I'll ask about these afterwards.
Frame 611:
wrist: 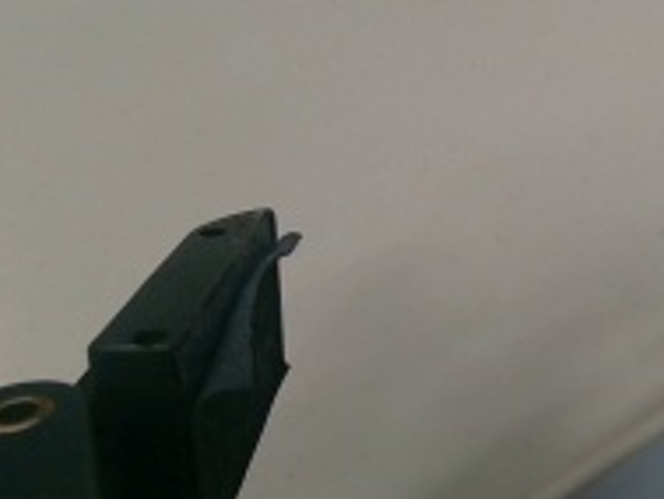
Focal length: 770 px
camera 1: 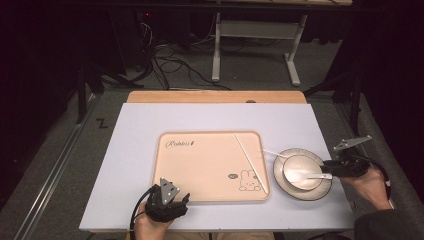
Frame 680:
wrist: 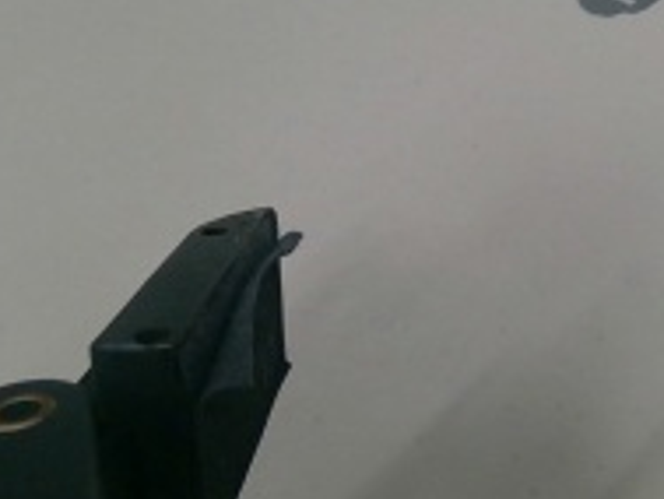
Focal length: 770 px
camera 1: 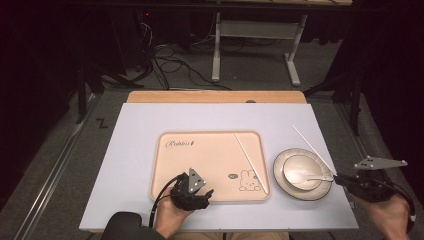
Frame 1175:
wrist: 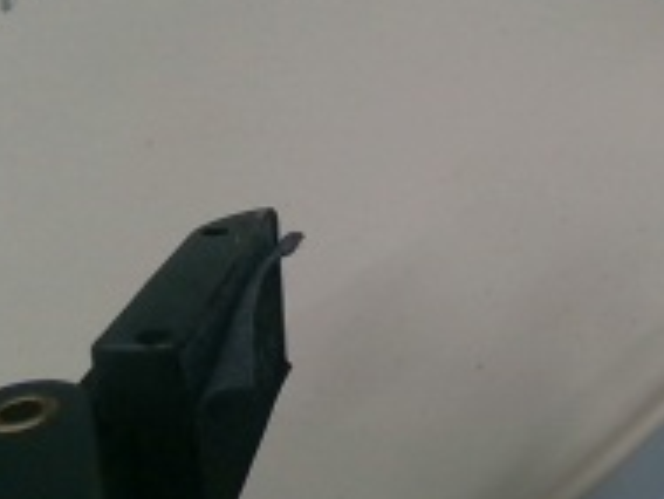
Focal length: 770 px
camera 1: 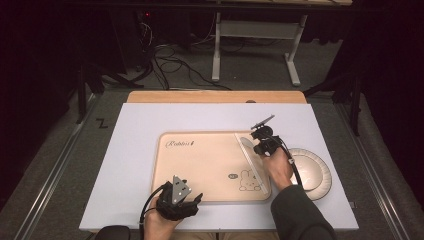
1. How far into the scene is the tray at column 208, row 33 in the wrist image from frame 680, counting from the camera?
The camera is 23.5cm from the tray at column 208, row 33 in the wrist image from frame 680.
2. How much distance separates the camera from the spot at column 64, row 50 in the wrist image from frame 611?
The camera is 25.1cm from the spot at column 64, row 50 in the wrist image from frame 611.
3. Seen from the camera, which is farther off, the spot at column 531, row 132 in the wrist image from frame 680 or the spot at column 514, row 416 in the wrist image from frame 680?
The spot at column 531, row 132 in the wrist image from frame 680 is the more distant one.
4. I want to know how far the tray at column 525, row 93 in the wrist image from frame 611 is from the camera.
Approximately 20.1cm.
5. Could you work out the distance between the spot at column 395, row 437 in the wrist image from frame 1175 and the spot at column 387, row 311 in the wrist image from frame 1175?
Roughly 3.3cm in a straight line.
